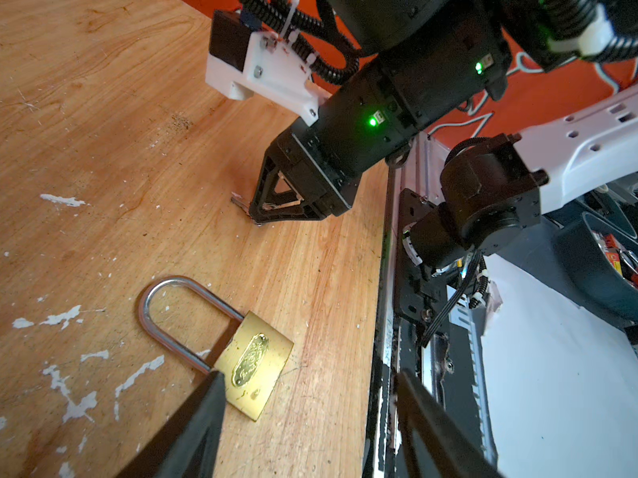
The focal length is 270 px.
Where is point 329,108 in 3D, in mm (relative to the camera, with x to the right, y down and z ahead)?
(7, -84, 183)

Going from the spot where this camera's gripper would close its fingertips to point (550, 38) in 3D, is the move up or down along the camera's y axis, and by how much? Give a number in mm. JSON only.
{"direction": "up", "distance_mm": 132}

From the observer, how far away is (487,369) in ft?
1.047

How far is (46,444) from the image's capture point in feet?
0.483

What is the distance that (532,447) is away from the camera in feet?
0.968

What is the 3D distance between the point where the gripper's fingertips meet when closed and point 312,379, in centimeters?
14.5

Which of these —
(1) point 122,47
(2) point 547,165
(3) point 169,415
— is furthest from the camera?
(1) point 122,47

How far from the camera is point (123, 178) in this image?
0.775 ft

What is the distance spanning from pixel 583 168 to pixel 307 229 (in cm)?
24.3

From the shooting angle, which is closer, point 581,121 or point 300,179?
point 300,179

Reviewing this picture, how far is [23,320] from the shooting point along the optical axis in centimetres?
16.5

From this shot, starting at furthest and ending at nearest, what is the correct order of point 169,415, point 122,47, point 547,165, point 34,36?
point 122,47 > point 34,36 > point 547,165 > point 169,415

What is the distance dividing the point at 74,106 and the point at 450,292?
46.2 cm

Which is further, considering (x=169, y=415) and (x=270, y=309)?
(x=270, y=309)

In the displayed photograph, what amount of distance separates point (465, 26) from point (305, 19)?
8.9cm

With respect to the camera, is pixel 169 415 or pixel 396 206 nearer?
pixel 169 415

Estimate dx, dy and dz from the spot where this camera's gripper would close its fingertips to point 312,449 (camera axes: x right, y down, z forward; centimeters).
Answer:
(-0.1, 9.8, 10.8)

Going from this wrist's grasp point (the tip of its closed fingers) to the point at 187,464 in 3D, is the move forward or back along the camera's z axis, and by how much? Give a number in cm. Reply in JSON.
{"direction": "back", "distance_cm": 2.6}

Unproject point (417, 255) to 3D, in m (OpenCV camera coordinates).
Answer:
(0.120, 0.019, 0.336)

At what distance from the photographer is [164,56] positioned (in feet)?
1.102

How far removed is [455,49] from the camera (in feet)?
0.464

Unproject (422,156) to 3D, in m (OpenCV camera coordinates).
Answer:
(0.192, -0.146, 0.507)

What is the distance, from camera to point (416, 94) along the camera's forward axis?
0.513 feet

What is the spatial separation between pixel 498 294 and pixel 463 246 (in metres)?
0.142

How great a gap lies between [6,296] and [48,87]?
19.9cm

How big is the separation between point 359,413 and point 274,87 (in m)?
0.248

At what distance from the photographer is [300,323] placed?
0.246 metres
